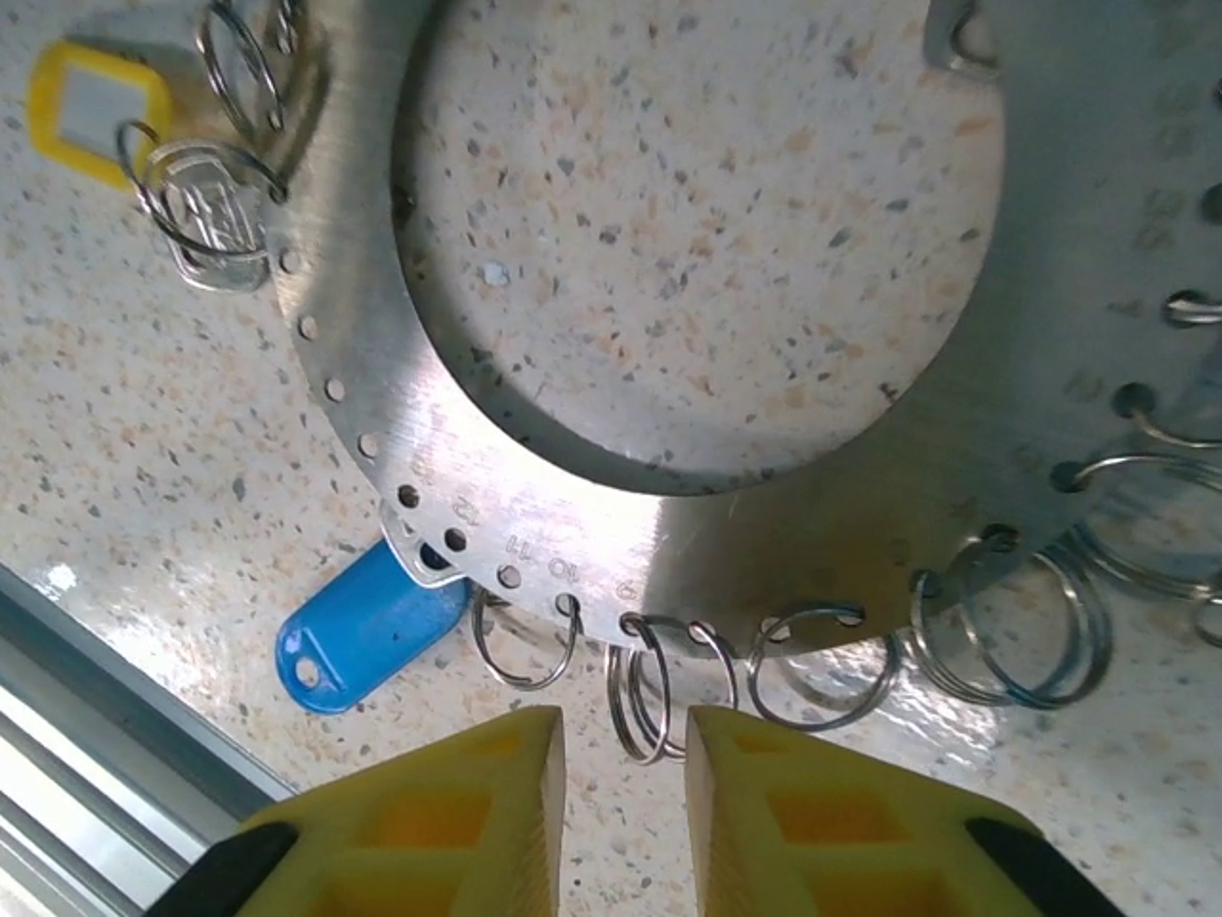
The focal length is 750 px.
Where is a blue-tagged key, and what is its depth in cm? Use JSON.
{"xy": [373, 627], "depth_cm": 14.0}
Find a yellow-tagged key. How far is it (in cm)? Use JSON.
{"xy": [86, 100], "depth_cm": 13.5}
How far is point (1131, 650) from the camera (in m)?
0.100
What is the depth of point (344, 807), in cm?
6.7
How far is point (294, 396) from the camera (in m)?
0.143
